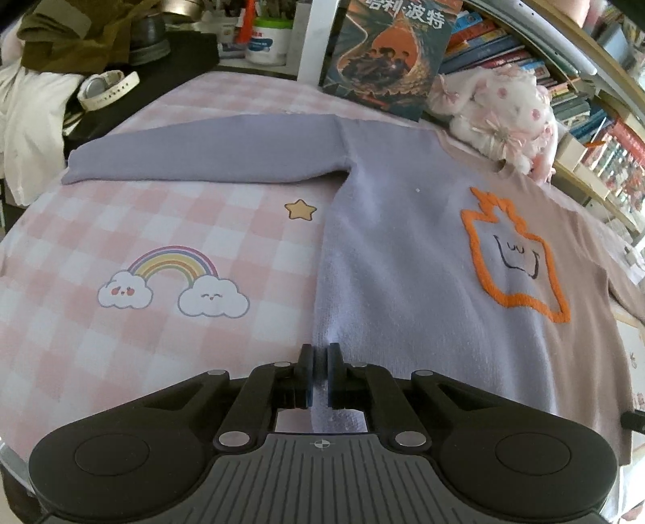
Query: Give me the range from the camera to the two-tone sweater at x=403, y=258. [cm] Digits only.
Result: 22
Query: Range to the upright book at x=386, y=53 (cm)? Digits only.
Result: 35
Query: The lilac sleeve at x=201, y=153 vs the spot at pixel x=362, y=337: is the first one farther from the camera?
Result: yes
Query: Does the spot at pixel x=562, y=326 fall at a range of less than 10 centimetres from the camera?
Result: no
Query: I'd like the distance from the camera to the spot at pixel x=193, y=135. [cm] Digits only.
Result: 28
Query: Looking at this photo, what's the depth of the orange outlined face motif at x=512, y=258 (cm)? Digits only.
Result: 26
